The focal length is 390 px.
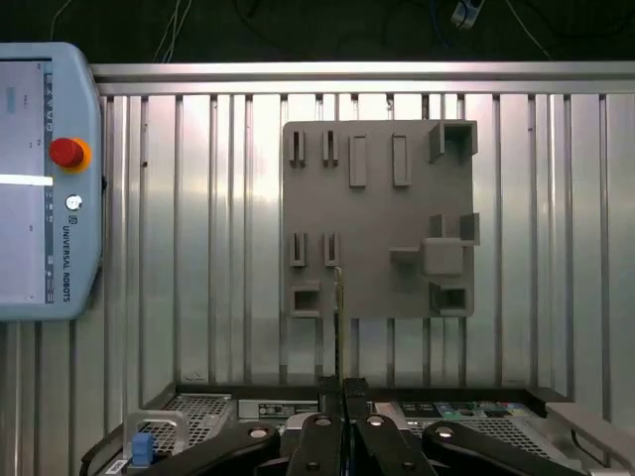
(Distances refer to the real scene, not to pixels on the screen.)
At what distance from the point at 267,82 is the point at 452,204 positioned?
249mm

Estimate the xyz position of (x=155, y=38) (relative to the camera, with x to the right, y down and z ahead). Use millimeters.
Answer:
(-537, -689, 1302)

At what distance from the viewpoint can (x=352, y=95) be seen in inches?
17.55

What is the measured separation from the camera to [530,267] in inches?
17.09

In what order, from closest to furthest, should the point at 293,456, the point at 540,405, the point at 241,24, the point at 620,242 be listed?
1. the point at 293,456
2. the point at 540,405
3. the point at 620,242
4. the point at 241,24

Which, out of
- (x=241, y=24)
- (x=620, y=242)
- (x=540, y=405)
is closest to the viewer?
(x=540, y=405)

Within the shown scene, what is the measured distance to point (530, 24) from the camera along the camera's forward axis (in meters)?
1.280

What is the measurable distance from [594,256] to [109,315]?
548mm

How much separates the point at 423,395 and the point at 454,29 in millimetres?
1272

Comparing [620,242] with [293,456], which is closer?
[293,456]

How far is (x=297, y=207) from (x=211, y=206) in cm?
9.7

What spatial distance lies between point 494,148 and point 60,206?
1.562ft

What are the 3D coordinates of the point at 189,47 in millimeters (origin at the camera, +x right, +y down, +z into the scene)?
(-422, -655, 1297)

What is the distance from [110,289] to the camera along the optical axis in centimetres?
44.2

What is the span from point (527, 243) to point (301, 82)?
1.021 ft

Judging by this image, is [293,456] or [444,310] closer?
[293,456]

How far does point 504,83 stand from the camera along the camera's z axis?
43.9 centimetres

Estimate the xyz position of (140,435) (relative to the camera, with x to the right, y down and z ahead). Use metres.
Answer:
(-0.125, 0.137, 0.278)

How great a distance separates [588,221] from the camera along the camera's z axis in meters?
0.434

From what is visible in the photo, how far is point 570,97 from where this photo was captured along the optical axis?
440mm

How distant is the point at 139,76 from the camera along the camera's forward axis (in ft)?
1.459

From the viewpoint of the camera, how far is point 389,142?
432mm

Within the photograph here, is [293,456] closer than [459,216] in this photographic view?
Yes
